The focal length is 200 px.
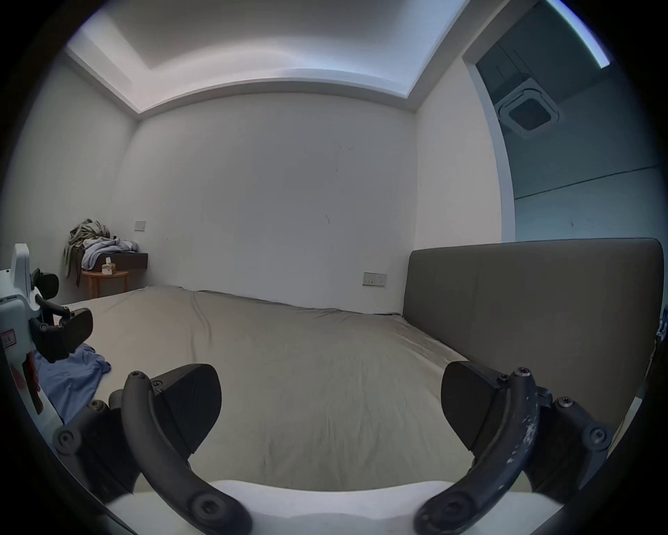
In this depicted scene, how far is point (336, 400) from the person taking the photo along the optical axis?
1.440ft

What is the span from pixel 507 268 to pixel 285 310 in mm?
1174

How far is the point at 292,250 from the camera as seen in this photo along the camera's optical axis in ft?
4.480

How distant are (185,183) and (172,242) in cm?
49.1

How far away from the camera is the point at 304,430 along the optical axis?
32.0cm

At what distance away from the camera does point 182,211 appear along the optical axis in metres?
1.222

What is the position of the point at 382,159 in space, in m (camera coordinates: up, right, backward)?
(0.880, 0.388, -1.416)

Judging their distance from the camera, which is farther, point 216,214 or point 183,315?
point 216,214

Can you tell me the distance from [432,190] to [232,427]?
4.536 feet

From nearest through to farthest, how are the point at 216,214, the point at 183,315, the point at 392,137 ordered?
the point at 183,315 < the point at 216,214 < the point at 392,137

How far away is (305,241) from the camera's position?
1.375m

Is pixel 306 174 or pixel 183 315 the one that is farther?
pixel 306 174

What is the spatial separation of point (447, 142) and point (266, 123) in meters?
1.358

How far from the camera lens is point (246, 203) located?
129.9 cm

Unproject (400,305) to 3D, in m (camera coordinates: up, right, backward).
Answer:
(-0.292, 0.522, -1.481)

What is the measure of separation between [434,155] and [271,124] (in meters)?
1.264

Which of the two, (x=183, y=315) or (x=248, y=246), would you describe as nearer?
(x=183, y=315)

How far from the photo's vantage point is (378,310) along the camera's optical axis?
1466mm

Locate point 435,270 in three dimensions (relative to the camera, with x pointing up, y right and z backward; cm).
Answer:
(-1.4, 50.7, -91.2)

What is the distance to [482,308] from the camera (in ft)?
1.898

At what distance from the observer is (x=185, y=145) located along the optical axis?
1175 mm

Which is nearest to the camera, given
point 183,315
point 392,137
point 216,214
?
point 183,315

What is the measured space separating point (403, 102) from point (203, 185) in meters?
1.864
